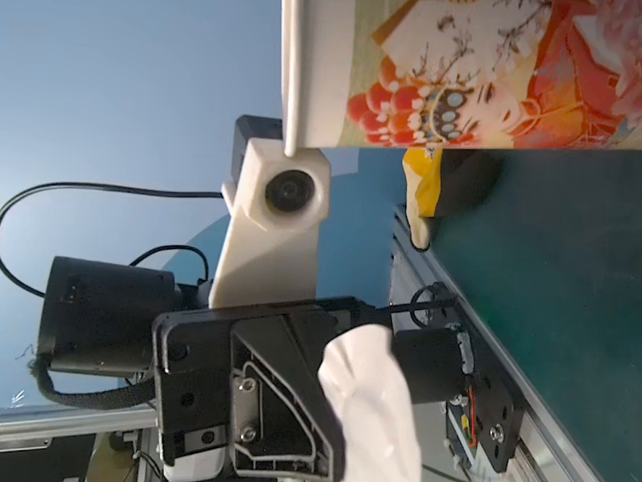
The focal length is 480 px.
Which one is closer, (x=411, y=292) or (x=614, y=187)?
(x=614, y=187)

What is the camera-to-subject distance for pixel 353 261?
0.720 meters

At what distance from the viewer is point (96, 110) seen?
0.625 metres

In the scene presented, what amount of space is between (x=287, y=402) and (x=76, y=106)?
53.1 centimetres

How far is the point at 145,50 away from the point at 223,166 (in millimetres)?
134

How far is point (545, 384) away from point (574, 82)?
0.189m

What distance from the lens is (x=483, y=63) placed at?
165 mm

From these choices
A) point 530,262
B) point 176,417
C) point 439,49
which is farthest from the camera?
point 530,262

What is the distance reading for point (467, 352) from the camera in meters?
0.392

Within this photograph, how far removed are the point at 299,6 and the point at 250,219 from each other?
8.1cm

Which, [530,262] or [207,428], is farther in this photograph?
[530,262]

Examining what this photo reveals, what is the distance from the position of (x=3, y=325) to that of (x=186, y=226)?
0.865 ft

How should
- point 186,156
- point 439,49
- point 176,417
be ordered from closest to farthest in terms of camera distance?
1. point 439,49
2. point 176,417
3. point 186,156

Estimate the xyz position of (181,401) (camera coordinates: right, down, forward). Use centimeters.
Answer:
(-5.9, 6.7, 22.3)

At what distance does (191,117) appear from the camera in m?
0.631

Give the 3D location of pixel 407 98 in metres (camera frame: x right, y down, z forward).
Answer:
(0.031, -0.044, 0.167)

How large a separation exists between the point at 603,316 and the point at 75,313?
268 mm

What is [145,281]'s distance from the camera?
10.70 inches

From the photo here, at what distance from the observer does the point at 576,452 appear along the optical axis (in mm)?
252

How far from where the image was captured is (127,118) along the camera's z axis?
0.630m

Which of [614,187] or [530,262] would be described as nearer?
[614,187]

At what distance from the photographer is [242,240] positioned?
21.9cm

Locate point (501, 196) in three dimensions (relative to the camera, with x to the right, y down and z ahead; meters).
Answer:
(0.141, -0.032, 0.363)
